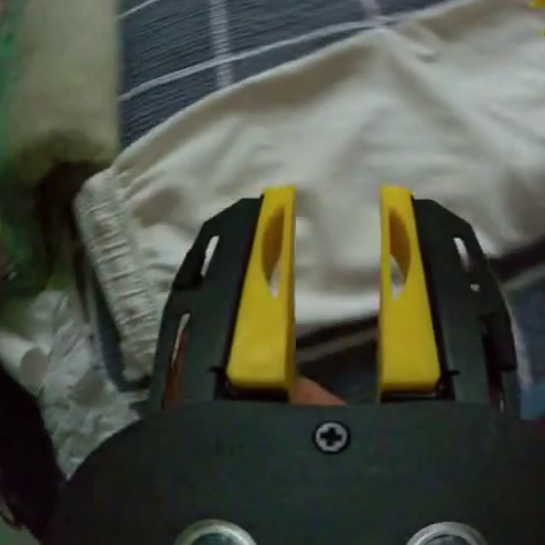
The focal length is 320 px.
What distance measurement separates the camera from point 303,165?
26.9 cm

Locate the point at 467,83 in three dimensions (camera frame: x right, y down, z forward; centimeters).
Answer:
(19.2, -18.2, 24.2)

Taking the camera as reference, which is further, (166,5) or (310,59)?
(166,5)

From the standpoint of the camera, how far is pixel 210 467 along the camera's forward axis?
2.12 inches

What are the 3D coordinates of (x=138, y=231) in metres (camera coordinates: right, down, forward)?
(-0.116, -0.031, 0.270)

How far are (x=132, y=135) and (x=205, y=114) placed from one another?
0.359 ft

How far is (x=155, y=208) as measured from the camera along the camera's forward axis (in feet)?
0.93

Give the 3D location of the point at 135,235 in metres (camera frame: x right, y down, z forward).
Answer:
(-0.117, -0.026, 0.269)

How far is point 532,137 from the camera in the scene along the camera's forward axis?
21.8 cm

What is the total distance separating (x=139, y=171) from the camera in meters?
0.28

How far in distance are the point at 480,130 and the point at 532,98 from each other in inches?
3.35

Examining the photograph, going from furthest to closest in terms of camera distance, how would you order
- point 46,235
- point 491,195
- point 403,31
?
point 46,235 > point 403,31 > point 491,195

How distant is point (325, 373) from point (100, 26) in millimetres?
421

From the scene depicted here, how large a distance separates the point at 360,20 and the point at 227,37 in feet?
0.54

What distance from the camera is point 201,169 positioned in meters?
0.28

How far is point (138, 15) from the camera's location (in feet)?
1.16

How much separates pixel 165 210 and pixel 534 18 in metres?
0.47

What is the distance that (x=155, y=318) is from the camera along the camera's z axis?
25.5cm

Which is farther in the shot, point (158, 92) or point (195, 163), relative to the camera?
point (158, 92)

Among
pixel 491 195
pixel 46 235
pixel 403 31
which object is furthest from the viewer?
pixel 46 235

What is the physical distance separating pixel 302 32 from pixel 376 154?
186 millimetres

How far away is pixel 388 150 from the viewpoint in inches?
10.03

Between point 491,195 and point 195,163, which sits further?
point 195,163
